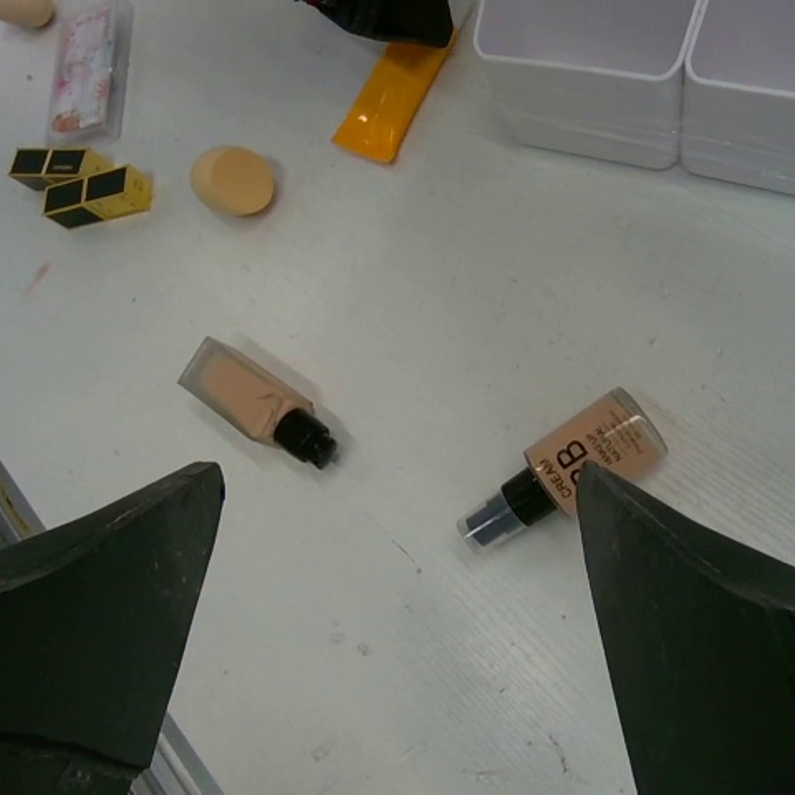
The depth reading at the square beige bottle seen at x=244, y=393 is 34.5 cm.
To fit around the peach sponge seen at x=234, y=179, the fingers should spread 4.9 cm.
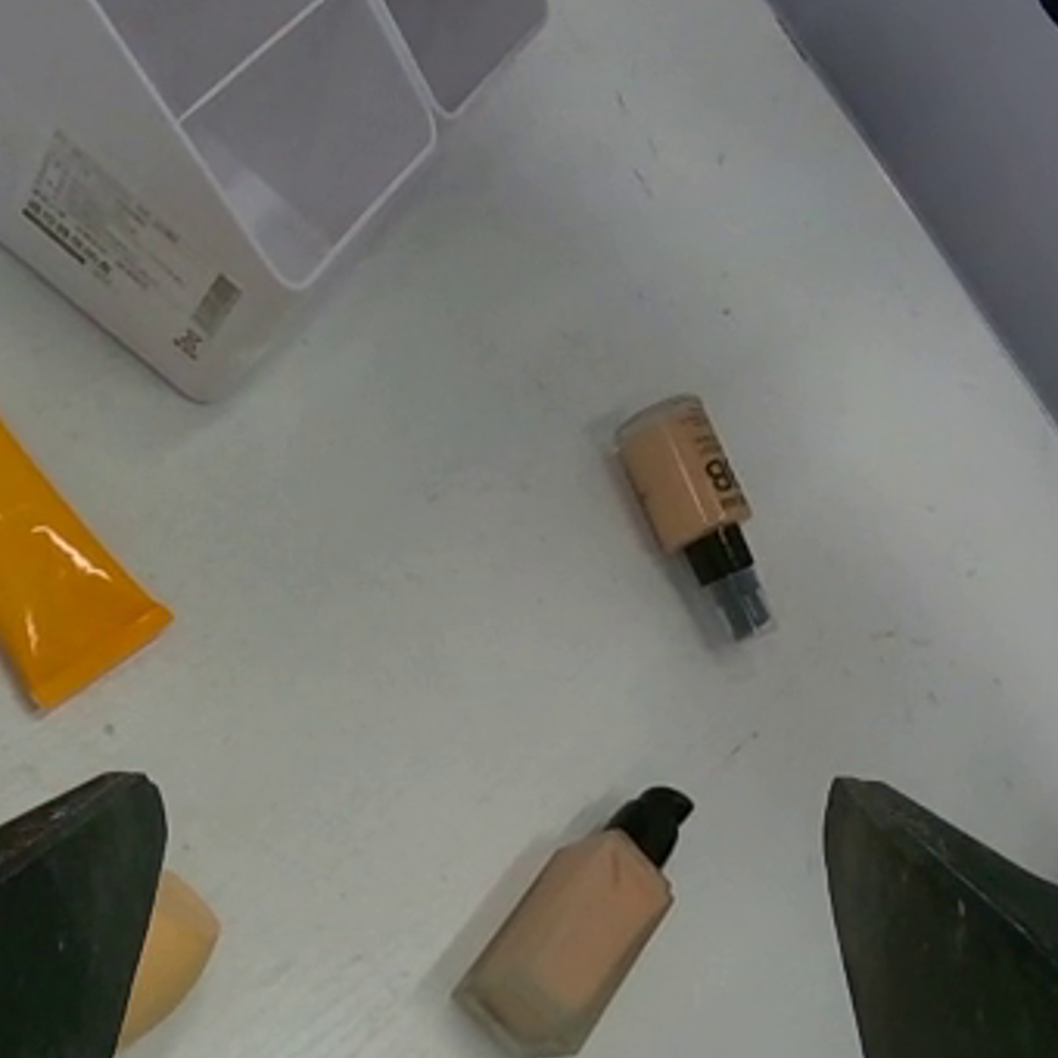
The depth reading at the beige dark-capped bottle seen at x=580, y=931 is 36.6 cm.
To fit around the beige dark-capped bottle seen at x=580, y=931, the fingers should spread 3.9 cm.
